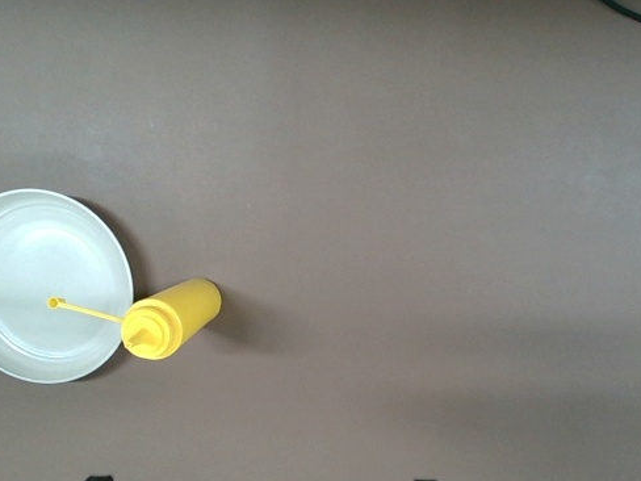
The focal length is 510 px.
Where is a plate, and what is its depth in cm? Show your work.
Pixel: (28, 247)
Edges: (10, 374), (64, 195)
Size in pixels = sqrt((64 - 10)^2 + (374 - 195)^2) = 187 px
True size ≈ 19.7 cm
Depth = focal length * true size / size in pixels = 510 * 19.7 / 187 = 53.7 cm
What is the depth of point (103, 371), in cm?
54.8
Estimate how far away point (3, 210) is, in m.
0.509
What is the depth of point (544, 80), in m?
0.465
